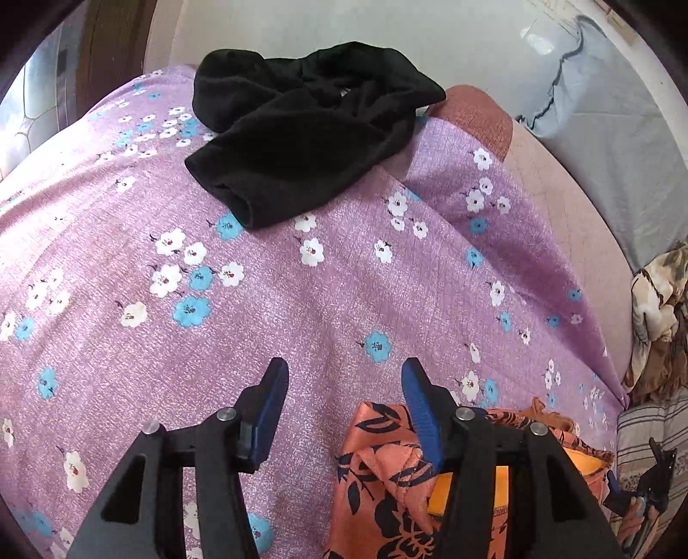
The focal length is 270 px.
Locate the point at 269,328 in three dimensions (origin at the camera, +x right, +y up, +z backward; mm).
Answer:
(-49, -21, -171)

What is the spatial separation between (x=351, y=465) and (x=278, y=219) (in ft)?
0.635

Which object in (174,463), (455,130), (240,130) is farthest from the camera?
(455,130)

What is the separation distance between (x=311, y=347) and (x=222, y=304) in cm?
6.8

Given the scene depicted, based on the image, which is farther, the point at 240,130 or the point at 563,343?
the point at 563,343

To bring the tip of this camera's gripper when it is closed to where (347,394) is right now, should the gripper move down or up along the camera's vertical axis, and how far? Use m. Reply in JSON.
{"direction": "down", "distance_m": 0.030}

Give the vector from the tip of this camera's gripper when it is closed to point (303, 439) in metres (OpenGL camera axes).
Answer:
(-0.024, -0.051, -0.011)

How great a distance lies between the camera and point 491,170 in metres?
0.218

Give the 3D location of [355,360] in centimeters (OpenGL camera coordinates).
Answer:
(0.9, -4.5, -18.3)

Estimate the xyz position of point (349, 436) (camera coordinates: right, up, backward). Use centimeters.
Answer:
(0.4, -8.5, -14.6)

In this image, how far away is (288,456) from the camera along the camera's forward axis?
0.132m

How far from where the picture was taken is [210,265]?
0.576ft

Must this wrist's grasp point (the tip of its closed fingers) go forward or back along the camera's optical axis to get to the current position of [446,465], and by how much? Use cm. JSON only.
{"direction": "back", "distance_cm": 6.8}

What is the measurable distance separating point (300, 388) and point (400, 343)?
0.284 ft

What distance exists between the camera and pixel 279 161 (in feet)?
0.681

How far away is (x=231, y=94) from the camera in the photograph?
0.572 ft

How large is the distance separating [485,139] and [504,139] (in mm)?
29

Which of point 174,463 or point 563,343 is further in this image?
point 563,343

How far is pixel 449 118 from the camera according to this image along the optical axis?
0.764 ft

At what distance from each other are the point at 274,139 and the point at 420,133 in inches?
6.33

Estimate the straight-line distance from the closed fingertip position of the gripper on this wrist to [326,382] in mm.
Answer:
44

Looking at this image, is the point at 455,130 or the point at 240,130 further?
the point at 455,130

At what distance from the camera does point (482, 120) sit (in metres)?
0.229

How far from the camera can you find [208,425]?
0.225ft

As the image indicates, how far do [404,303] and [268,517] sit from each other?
0.189m

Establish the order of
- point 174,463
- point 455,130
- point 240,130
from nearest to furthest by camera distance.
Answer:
point 174,463 → point 240,130 → point 455,130

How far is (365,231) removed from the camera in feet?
0.790
